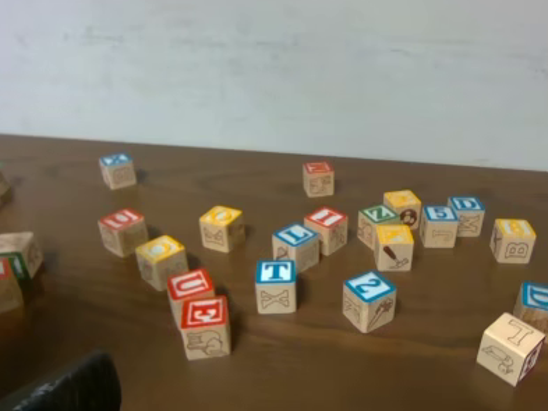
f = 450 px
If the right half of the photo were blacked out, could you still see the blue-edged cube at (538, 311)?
No
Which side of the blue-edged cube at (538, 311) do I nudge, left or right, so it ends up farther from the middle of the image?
Left
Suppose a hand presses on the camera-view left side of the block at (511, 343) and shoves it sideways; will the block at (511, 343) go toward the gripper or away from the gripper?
Away from the gripper
